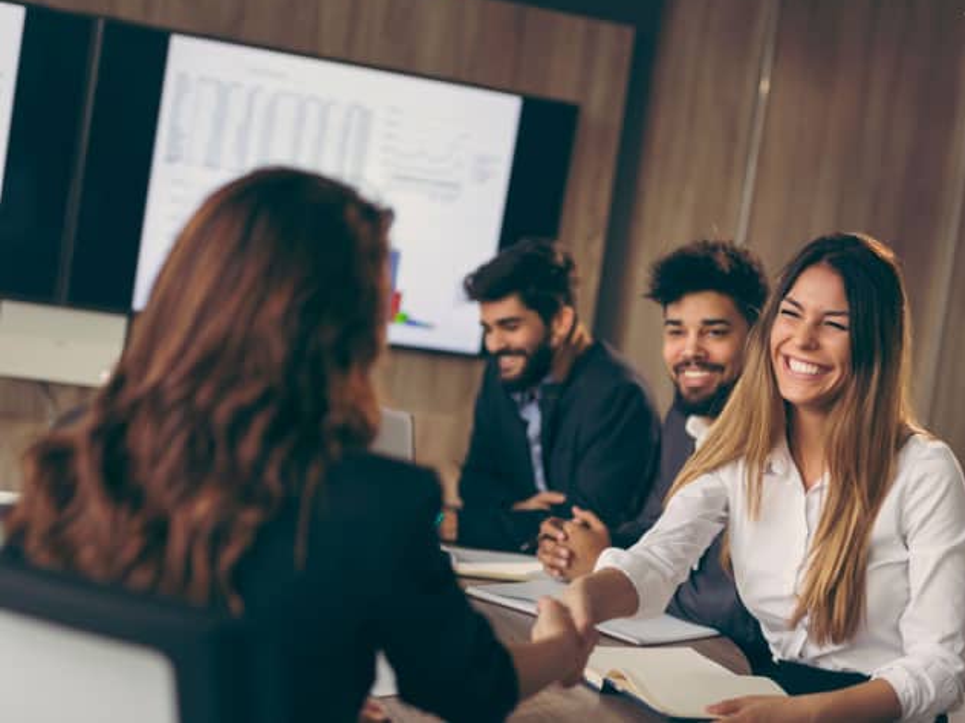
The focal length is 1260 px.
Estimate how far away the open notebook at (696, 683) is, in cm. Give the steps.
Opposite edges: (584, 672), (785, 694)
Actual span ≈ 28.9 cm
Apparent span = √((785 − 584)² + (694 − 672)²) = 202 px
Distance = focal length × actual span / apparent span = 1260 × 28.9 / 202 = 180.3 cm
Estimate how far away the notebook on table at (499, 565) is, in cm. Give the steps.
Opposite edges: (450, 561), (544, 572)
Actual span ≈ 18.9 cm
Apparent span = √((544 − 450)² + (572 − 561)²) = 95 px
Distance = focal length × actual span / apparent span = 1260 × 18.9 / 95 = 250.7 cm
